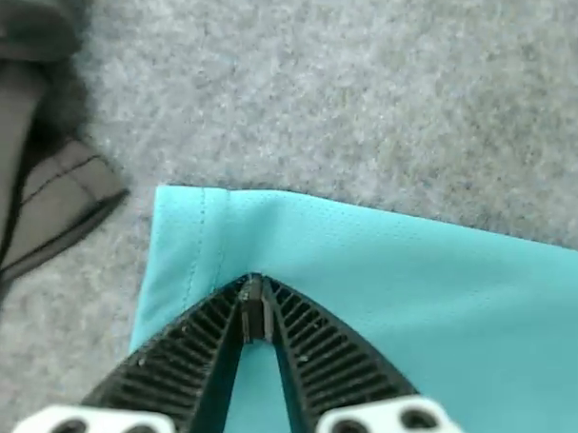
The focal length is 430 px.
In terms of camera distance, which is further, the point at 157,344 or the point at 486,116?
the point at 486,116

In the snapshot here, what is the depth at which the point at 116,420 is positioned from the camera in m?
0.072

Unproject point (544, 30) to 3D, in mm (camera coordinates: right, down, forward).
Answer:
(73, -53, 126)

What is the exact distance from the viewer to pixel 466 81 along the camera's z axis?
4.91 inches

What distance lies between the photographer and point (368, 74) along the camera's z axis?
122 mm

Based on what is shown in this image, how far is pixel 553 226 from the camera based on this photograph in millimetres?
130

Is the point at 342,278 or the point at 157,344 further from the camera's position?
the point at 342,278

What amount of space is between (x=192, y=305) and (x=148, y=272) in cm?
1.5

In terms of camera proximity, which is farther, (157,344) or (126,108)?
(126,108)

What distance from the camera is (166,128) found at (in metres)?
0.118

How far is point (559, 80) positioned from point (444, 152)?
40mm

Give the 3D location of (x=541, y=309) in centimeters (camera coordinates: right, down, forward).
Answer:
(7.1, 2.6, 12.4)

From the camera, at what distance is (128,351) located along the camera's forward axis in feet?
0.398

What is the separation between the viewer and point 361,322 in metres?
0.123

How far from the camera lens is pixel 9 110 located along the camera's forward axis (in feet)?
0.325

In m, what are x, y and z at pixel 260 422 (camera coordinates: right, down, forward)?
(-0.008, 0.061, 0.129)

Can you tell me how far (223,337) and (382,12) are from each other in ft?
0.316

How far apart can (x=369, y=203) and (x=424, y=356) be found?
0.151 ft

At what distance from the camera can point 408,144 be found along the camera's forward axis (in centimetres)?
12.4

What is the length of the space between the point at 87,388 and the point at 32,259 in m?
0.039

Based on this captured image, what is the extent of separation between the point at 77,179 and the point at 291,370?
7.1 cm
